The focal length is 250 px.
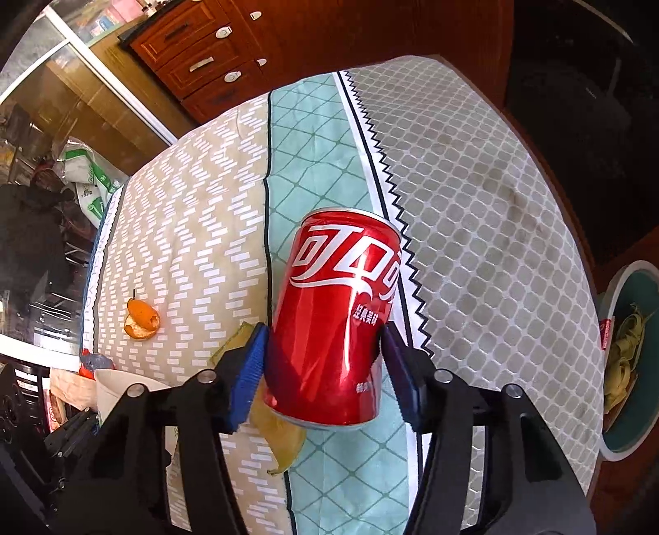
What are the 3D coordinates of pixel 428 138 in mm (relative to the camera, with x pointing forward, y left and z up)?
(168, -80, 100)

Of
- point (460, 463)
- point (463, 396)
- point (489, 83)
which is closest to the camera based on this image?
point (460, 463)

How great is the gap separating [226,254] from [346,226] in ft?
0.395

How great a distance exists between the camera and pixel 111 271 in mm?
249

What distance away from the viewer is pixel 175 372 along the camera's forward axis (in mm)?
170

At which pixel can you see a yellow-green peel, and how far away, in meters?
(276,432), 0.119 meters

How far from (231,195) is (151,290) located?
0.124m

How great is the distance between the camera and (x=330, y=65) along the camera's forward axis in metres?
0.875

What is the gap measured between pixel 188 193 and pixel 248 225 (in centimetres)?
10.6

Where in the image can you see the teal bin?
(630, 354)

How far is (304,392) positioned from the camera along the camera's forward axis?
8.7 centimetres

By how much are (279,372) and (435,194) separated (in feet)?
0.462

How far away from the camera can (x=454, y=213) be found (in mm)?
145

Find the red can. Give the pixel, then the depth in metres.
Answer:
(336, 317), 0.095 metres

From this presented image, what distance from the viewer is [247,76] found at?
0.858 meters

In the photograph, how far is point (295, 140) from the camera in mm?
207

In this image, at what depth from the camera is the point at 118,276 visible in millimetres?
238

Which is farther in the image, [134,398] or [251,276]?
[251,276]

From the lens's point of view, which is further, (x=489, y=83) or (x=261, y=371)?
(x=489, y=83)

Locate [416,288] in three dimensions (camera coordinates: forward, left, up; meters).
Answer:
(0.139, -0.053, -0.013)
